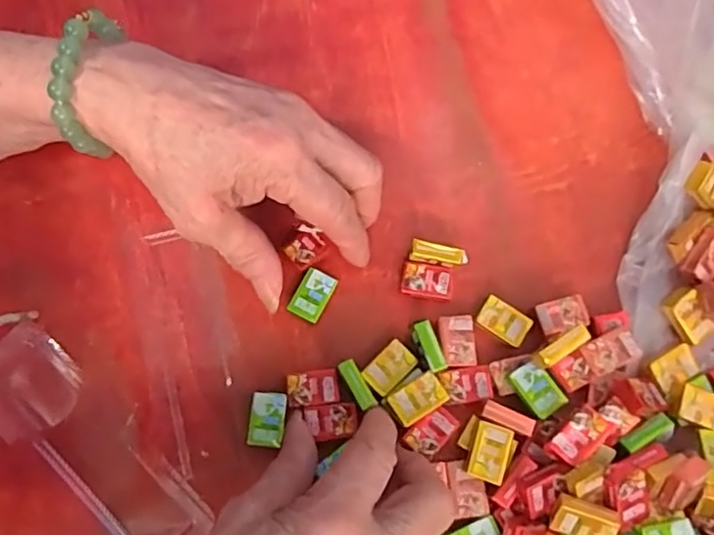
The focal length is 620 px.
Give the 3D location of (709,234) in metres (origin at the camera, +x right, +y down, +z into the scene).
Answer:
(0.173, -0.016, 0.316)

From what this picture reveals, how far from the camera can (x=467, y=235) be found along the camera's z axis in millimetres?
331

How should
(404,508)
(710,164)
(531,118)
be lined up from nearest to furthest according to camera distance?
(404,508)
(710,164)
(531,118)

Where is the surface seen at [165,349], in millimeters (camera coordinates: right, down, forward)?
(-97, 41, 305)

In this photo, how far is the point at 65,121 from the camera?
0.852ft

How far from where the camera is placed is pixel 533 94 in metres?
0.357

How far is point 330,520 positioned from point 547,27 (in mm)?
302

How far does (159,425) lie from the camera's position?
295mm

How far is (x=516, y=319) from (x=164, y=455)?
185 millimetres

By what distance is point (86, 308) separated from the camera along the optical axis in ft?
1.011

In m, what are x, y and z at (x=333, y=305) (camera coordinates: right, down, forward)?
(-0.012, 0.020, 0.318)

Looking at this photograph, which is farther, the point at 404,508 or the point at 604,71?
the point at 604,71

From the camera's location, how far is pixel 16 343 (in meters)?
0.295

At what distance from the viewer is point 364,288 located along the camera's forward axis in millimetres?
320

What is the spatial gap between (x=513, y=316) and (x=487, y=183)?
7.4cm

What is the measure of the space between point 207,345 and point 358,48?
0.626ft

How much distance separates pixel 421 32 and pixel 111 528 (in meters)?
0.312

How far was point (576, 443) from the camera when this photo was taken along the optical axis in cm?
28.2

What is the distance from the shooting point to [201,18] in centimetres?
35.5

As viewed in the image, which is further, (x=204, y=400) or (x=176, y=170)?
(x=204, y=400)

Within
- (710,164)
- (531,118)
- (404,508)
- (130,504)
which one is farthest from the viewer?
(531,118)

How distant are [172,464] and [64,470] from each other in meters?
0.052

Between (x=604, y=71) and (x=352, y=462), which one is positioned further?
(x=604, y=71)
